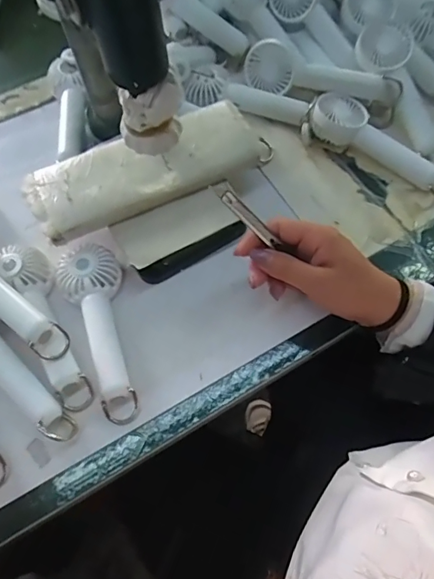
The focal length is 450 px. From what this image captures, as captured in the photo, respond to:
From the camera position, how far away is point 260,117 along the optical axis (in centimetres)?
51.2

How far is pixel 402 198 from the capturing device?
0.47 metres

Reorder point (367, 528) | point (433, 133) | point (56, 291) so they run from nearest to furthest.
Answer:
point (367, 528), point (56, 291), point (433, 133)

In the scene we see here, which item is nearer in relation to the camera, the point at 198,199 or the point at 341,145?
the point at 198,199

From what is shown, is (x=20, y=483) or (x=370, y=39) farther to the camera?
(x=370, y=39)

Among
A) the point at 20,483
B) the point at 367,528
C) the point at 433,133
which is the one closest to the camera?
the point at 367,528

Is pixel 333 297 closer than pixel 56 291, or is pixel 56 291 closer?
pixel 333 297

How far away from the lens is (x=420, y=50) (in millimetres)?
509

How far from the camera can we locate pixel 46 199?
16.18 inches

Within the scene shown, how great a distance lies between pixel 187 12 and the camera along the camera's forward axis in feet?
1.69

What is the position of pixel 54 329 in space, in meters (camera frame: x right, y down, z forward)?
(-0.135, 0.034, 0.380)

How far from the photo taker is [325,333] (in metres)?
0.40

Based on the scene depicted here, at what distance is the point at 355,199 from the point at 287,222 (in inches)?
5.10

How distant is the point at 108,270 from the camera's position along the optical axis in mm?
415

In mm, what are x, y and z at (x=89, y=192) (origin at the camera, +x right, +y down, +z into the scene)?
(-115, -87, 413)

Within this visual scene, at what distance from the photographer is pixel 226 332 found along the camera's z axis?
1.385 feet

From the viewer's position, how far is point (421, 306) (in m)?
0.36

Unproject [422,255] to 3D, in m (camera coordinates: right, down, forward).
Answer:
(0.200, -0.033, 0.439)

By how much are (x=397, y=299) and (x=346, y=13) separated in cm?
34.2

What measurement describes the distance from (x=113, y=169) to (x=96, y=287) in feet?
0.37

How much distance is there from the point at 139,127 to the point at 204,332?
185 mm

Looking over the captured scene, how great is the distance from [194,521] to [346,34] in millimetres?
582

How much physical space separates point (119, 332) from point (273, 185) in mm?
220
